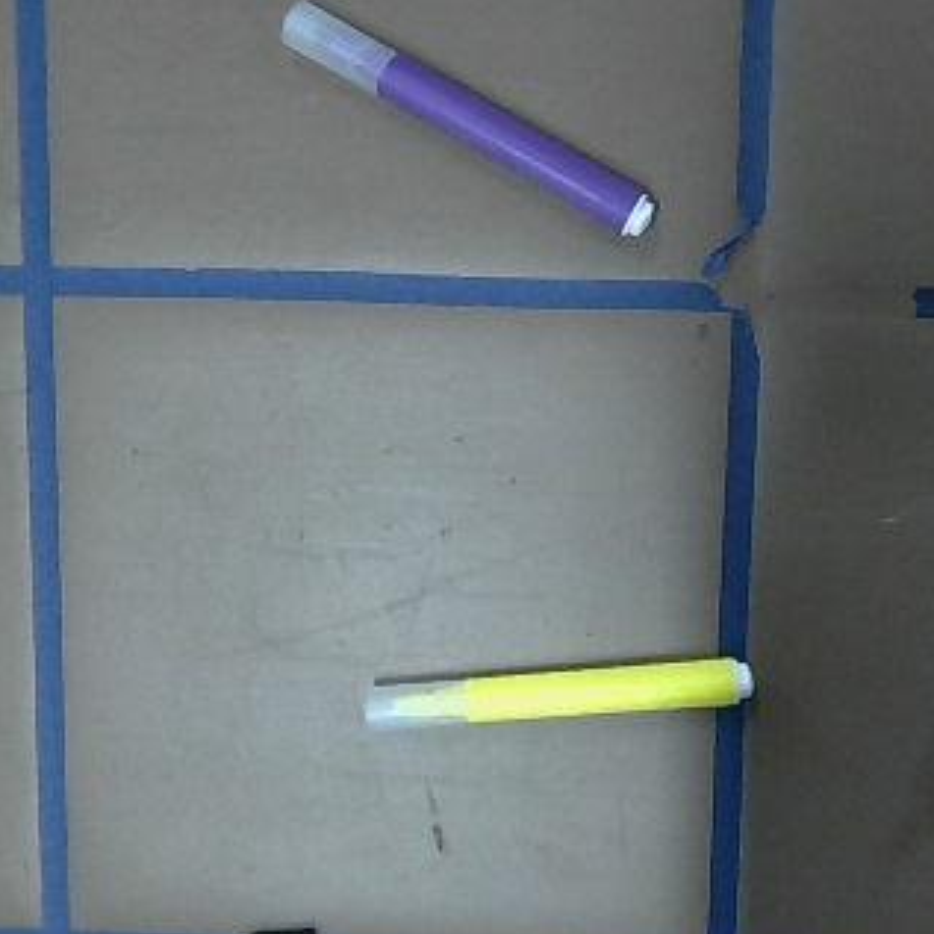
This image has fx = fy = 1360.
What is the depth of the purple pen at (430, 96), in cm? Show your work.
Actual size ≈ 13.6 cm
Endpoints: (286, 16), (651, 220)
Size in pixels = √((651 − 286)² + (220 − 16)²) = 418 px
Distance from the camera = focal length × actual size ÷ size in pixels = 1360 × 13.6 ÷ 418 = 44.2 cm
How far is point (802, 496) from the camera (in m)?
0.466
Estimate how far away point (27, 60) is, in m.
0.452
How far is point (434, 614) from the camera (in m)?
0.475
